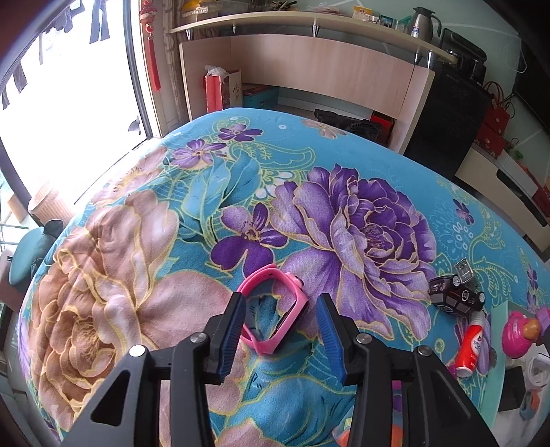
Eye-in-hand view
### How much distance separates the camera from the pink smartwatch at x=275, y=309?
15.1 centimetres.

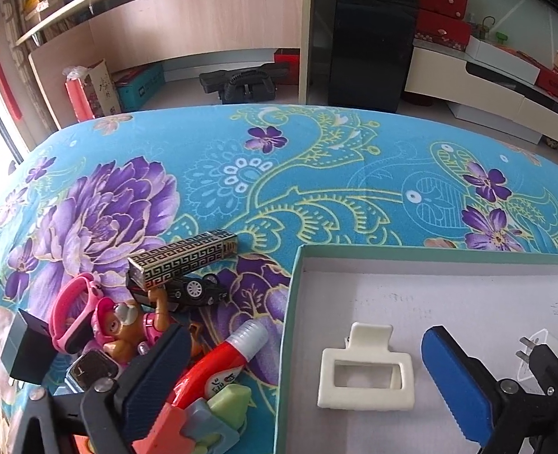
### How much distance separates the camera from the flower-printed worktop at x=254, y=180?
24.6 centimetres.

